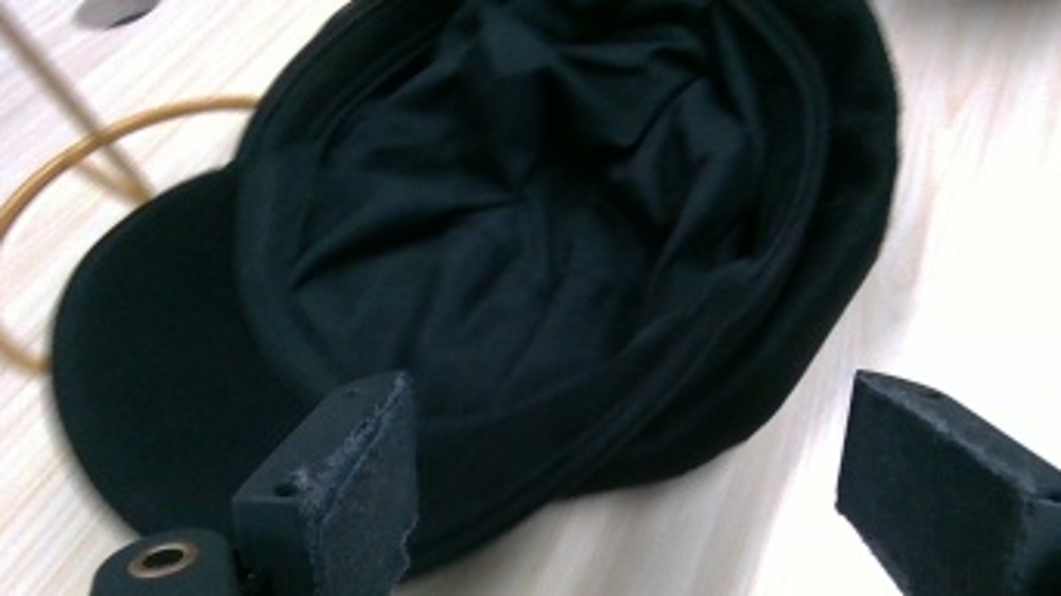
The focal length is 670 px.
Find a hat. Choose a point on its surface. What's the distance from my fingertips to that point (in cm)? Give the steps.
Where the fingertips would meet: at (632, 411), depth ≈ 11.2 cm
Hat: at (544, 206), depth ≈ 24.6 cm
Ahead = object depth − fingertip depth = 24.6 − 11.2 = 13.4 cm
Right of the fingertips ≈ -1.9 cm
Down from the fingertips ≈ -6.7 cm
Distance = √(ahead² + right² + down²) = √(13.4² + (-1.9)² + (-6.7)²) = 15.1 cm
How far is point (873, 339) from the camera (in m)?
0.24
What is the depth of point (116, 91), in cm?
35.2
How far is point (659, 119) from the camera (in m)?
0.24
